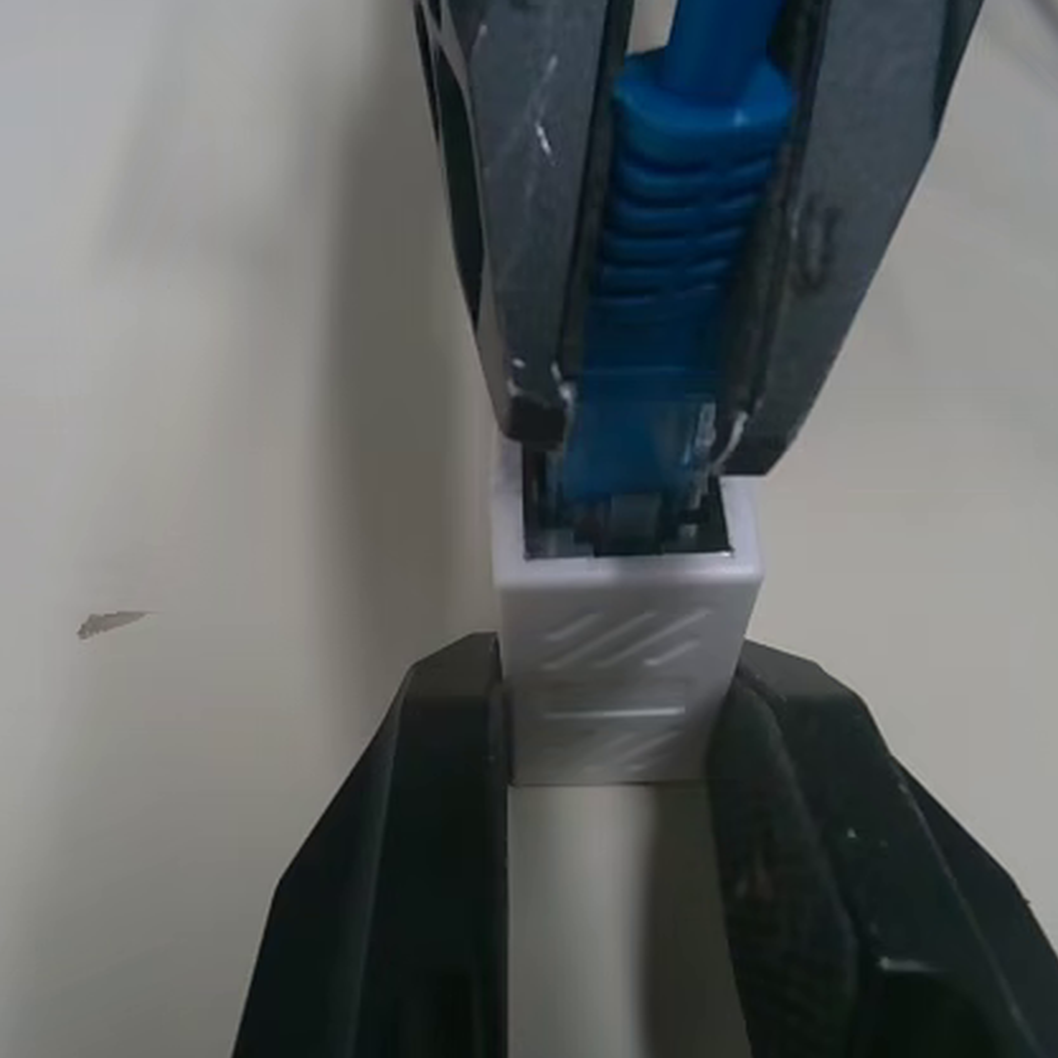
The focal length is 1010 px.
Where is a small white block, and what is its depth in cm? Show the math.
Location: (620, 648)
Opposite edges: (501, 612), (749, 612)
Span in pixels = 749 - 501 = 248 px
Physical span ≈ 1.9 cm
Depth = focal length × physical span / span in pixels = 1010 × 1.9 / 248 = 7.7 cm
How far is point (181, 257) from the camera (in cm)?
14.0
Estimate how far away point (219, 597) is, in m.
0.109
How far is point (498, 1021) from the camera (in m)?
0.061
